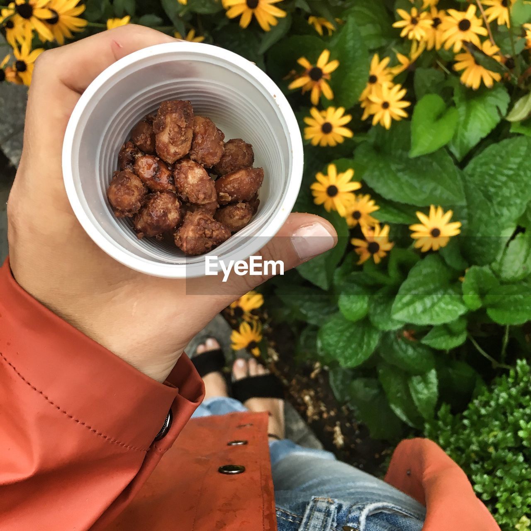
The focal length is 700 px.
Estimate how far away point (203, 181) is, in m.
0.210
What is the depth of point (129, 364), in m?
0.233
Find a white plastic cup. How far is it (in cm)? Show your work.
Location: (209, 98)
Endpoints: (64, 179), (292, 113)
Size in pixels = √((292 − 64)² + (179 − 113)²) = 237 px
True size ≈ 7.1 cm
Distance = focal length × true size ÷ size in pixels = 700 × 7.1 ÷ 237 = 21.0 cm
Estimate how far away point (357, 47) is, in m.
0.320
